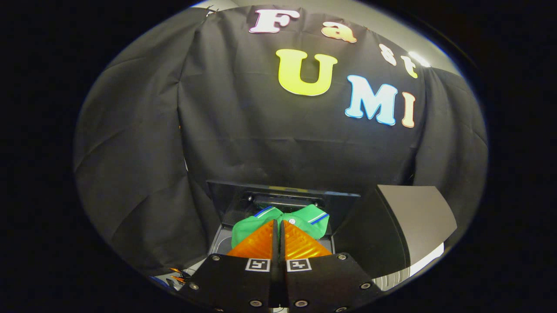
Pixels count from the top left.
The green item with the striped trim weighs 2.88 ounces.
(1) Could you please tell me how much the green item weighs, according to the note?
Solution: 2.88 ounces
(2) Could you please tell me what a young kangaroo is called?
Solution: A joey
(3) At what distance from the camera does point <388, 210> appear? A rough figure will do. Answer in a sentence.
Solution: In this image, the depth of point <388, 210> is roughly 24 cm.
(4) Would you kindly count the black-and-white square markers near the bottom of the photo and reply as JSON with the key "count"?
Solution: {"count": 2}
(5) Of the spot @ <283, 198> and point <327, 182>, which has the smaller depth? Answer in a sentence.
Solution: Between the spot @ <283, 198> and point <327, 182>, the lens is nearest to the spot @ <283, 198>.
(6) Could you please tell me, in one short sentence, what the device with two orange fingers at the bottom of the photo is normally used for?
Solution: It is normally used for gripping and picking things up.
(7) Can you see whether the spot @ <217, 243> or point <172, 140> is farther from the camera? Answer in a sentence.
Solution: Seen from the camera, of the spot @ <217, 243> and point <172, 140> the further one is point <172, 140>.
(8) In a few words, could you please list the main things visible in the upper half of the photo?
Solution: Colourful letters, black fabric
